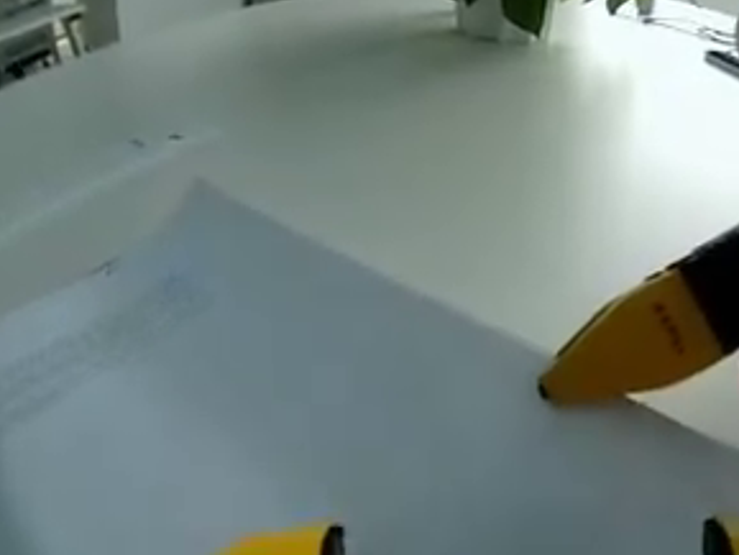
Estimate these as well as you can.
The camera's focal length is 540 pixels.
Q: I'd like to know the distance between pixel (594, 528) and pixel (177, 287).
A. 0.126 meters B. 0.199 meters
A: B.
Q: I'd like to know the distance between pixel (190, 553) and pixel (218, 57).
A. 0.619 meters B. 0.309 meters
A: A.
Q: I'd like to know the distance between pixel (382, 93) and pixel (303, 500).
A. 0.183 meters B. 0.388 meters
A: B.
Q: What distance is pixel (303, 500) from the camera at?
A. 0.082 meters B. 0.151 meters C. 0.279 meters
A: B.
Q: What is the depth value of pixel (218, 57)?
A. 0.628 meters B. 0.981 meters C. 1.532 meters
A: A.
Q: does the camera sit more than 0.074 meters from pixel (190, 553)
A. Yes B. No
A: A.
Q: Does pixel (177, 287) fall at a range of less than 0.11 meters from the camera?
A. No B. Yes
A: A.
